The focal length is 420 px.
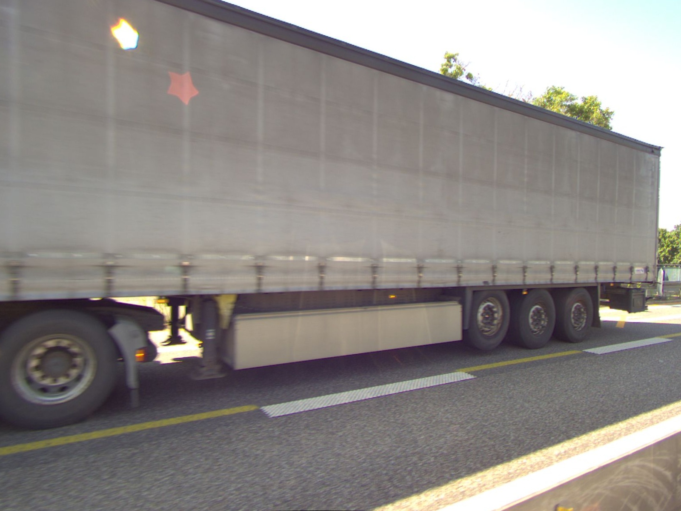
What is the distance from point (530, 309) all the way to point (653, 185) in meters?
5.06

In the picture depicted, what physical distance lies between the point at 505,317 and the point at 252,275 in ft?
14.7

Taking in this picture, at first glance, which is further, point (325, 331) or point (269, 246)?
point (325, 331)

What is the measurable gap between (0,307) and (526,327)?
24.1ft

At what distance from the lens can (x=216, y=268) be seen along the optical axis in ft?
13.9

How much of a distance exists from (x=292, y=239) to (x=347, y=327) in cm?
131

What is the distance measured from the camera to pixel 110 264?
3671 millimetres

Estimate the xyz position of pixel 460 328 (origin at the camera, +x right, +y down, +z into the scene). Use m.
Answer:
(1.81, 1.07, 6.43)

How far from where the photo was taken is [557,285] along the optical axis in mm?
7967

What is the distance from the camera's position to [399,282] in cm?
564

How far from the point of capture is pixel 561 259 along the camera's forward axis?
7734 millimetres

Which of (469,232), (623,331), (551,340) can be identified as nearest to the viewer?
(469,232)

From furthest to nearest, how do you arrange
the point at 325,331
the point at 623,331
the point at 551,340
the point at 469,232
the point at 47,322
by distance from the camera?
1. the point at 623,331
2. the point at 551,340
3. the point at 469,232
4. the point at 325,331
5. the point at 47,322

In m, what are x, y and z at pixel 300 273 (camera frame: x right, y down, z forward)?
(-0.46, 0.20, 4.77)

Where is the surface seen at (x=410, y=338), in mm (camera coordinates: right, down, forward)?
(969, 1105, 5843)

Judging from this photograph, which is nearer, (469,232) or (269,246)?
(269,246)

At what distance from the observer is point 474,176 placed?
21.0 ft

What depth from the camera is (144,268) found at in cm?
383

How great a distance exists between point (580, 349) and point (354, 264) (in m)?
4.57

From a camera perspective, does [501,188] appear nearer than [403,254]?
No

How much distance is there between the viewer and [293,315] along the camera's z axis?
200 inches

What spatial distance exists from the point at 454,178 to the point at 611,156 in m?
4.71

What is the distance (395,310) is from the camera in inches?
224
